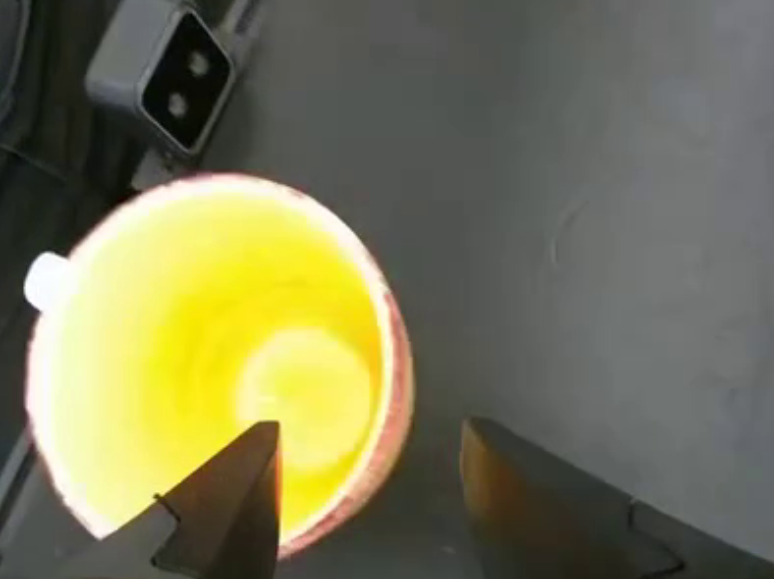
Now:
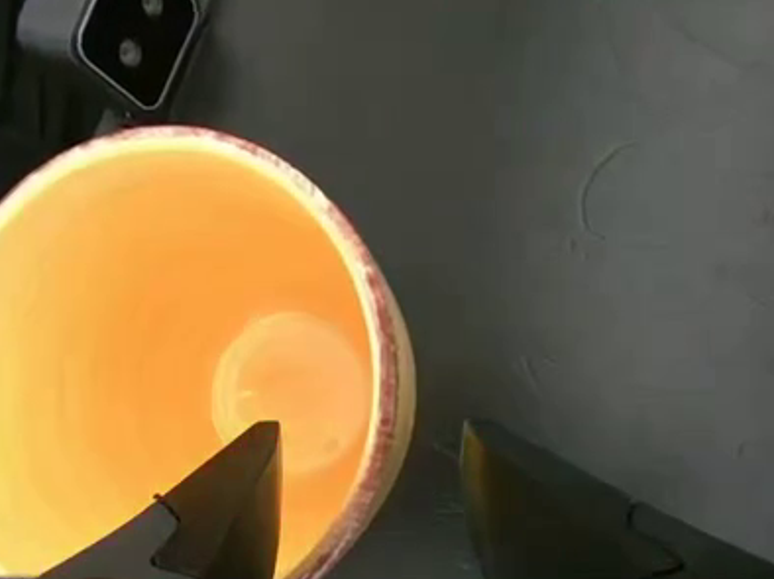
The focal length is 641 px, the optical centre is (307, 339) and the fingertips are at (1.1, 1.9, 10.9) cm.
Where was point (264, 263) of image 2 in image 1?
[295, 281]
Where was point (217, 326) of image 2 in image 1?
[247, 336]
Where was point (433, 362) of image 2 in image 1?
[428, 371]
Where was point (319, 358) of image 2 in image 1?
[331, 366]
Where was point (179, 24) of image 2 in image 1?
[218, 80]
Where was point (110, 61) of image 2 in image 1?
[163, 113]
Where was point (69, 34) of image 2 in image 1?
[133, 92]
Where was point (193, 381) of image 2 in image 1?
[218, 387]
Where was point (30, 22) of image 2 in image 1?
[101, 80]
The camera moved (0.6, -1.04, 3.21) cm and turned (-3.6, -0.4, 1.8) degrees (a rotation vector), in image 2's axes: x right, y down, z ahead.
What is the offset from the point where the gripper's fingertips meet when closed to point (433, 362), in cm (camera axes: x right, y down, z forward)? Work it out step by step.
In image 1: (428, 371)
Lens distortion: small
Without the rotation = (428, 371) rotated by (3.6, 0.4, -1.8) degrees = (433, 327)
Shift in y = 327 - 362 = -35 px
Pixels from centre = 327 - 339 = -12 px
Depth = (focal length * move down - pixels from centre * move ahead) / shift = (641 * (-1.04) - (-12) * 3.21) / (-35) = (-666.64 - (-38.52)) / (-35) = -628.12 / (-35) = 17.9 cm
Right of the camera = (x - centre x) * depth / focal length = (433 - 307) * 17.9 / 641 = 3.5 cm
Down from the camera = (y - centre y) * depth / focal length = (362 - 339) * 17.9 / 641 = 0.6 cm
Offset = (right, down, depth) - fingertips = (3.5, 0.6, 17.9) - (1.1, 1.9, 10.9) = (2.4, -1.3, 7.0) cm
Between the fingers? no
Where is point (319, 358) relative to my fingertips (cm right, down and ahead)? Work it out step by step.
In image 1: (331, 366)
Lens distortion: small
Without the rotation = (331, 366) rotated by (3.6, 0.4, -1.8) degrees = (336, 325)
Shift in y = 325 - 358 = -33 px
Pixels from centre = 325 - 339 = -14 px
Depth = (focal length * move down - pixels from centre * move ahead) / shift = (641 * (-1.04) - (-14) * 3.21) / (-33) = (-666.64 - (-44.94)) / (-33) = -621.7 / (-33) = 18.8 cm
Right of the camera = (x - centre x) * depth / focal length = (319 - 307) * 18.8 / 641 = 0.4 cm
Down from the camera = (y - centre y) * depth / focal length = (358 - 339) * 18.8 / 641 = 0.6 cm
Offset = (right, down, depth) - fingertips = (0.4, 0.6, 18.8) - (1.1, 1.9, 10.9) = (-0.7, -1.3, 7.9) cm
Between the fingers? no
